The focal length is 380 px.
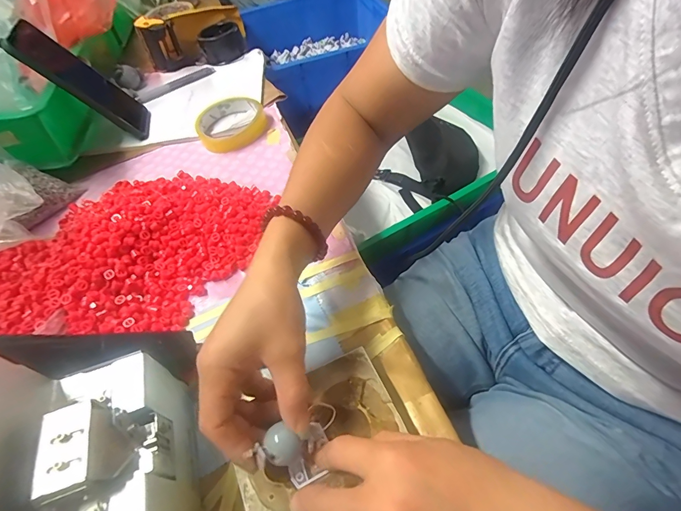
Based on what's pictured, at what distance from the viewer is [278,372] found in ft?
0.744

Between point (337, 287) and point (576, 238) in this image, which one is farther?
point (337, 287)

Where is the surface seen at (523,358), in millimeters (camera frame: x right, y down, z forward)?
(169, 95, 344)

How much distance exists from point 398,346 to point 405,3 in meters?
0.255

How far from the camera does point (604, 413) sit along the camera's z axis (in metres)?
0.309

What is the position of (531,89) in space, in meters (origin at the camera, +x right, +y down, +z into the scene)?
(0.107, -0.093, 0.209)

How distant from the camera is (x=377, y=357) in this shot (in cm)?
31.7

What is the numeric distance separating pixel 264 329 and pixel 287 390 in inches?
1.55

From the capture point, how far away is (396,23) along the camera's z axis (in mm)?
266

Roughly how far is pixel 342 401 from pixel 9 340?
0.231 metres

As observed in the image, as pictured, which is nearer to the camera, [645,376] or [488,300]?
[645,376]

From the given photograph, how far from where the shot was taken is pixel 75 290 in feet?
1.188

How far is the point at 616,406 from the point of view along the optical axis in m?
0.306

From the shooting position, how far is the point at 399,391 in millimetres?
299

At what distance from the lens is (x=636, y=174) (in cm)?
16.2

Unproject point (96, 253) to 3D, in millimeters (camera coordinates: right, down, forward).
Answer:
(-244, -2, 387)

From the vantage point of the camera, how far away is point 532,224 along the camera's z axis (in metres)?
0.247

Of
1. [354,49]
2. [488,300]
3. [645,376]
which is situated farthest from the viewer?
[354,49]

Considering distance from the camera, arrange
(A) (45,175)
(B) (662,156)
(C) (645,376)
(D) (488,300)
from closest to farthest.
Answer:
(B) (662,156)
(C) (645,376)
(D) (488,300)
(A) (45,175)

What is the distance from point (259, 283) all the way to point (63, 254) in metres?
0.264

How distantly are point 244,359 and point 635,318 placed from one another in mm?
220

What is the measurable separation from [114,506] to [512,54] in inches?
12.75

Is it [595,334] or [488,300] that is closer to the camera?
[595,334]
